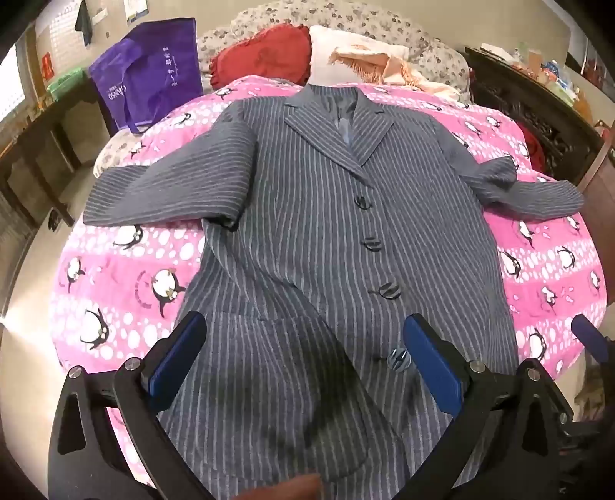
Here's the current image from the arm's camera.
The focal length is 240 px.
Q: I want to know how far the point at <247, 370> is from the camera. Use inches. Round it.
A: 7
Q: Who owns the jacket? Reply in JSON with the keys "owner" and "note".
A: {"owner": null, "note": "The photo doesn't show who owns the jacket, so I can't tell."}
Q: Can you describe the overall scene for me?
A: A dark grey pinstriped jacket is spread out on a bed covered with a pink, penguin-patterned sheet. Pillows and a purple bag are at the far end of the bed, with dark wooden furniture to the sides. Black gripper arms with blue pads reach in from the bottom of the view.
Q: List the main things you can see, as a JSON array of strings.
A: ["grey pinstriped jacket", "pink penguin-patterned sheet", "purple bag", "red pillow", "white pillow", "peach cloth", "patterned headboard or cushion", "dark wooden cabinet", "wooden table", "black gripper arms with blue pads"]
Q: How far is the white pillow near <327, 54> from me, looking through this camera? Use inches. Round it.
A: 25
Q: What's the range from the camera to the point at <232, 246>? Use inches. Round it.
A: 10
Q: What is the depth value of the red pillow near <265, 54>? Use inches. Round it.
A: 26
